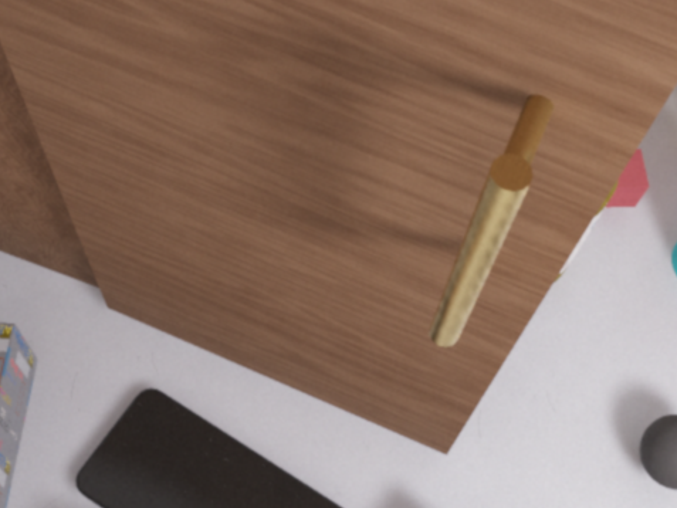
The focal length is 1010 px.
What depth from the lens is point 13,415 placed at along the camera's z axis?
1.830 feet

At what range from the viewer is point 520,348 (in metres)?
0.61

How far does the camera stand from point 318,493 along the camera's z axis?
1.856 ft

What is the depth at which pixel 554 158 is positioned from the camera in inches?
11.37

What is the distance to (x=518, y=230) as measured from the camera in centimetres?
33.2

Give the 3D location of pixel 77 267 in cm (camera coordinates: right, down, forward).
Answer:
(-15.1, 0.8, 59.9)

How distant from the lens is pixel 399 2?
0.26 m

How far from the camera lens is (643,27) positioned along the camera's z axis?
23.0 centimetres

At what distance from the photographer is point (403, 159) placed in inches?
12.79

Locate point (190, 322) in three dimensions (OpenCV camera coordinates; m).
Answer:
(-0.081, 0.038, 0.567)

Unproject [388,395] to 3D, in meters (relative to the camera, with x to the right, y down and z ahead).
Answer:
(0.026, 0.074, 0.534)

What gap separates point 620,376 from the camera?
0.61 metres

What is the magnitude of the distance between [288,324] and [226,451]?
109 mm
